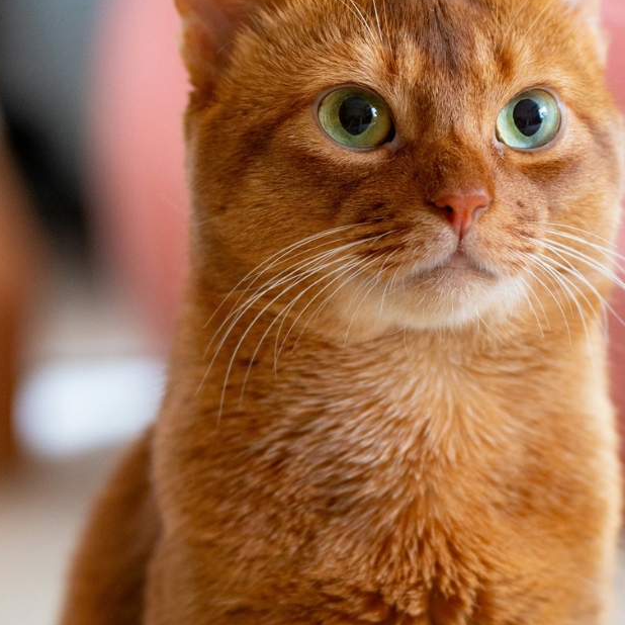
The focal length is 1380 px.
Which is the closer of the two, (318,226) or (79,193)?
(318,226)

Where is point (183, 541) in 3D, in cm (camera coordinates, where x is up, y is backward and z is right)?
(-15, -94, -9)

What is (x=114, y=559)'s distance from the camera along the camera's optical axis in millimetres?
1097

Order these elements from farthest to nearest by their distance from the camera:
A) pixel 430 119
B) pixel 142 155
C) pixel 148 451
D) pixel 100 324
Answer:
1. pixel 100 324
2. pixel 142 155
3. pixel 148 451
4. pixel 430 119

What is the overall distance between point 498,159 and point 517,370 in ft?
0.52

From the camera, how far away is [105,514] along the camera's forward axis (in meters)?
1.14

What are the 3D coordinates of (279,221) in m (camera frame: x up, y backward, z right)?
(0.06, -0.94, -0.02)

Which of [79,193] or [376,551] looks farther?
[79,193]

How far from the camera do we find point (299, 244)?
90 cm

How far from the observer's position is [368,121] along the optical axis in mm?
925

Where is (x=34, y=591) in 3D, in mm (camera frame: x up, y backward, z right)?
(-429, -2156, -427)

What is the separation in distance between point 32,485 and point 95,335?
0.94m

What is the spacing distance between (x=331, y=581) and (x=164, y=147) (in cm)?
142

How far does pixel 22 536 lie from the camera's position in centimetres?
232

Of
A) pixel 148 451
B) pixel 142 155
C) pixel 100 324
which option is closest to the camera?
pixel 148 451

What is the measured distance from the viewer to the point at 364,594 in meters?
0.92

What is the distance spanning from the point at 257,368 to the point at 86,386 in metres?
2.07

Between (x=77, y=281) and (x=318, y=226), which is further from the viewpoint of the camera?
(x=77, y=281)

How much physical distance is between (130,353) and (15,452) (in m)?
0.70

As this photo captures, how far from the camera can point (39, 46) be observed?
3775mm

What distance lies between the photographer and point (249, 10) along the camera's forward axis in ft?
3.31

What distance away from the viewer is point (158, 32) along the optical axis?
232 centimetres

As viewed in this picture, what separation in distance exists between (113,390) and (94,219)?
0.99 m
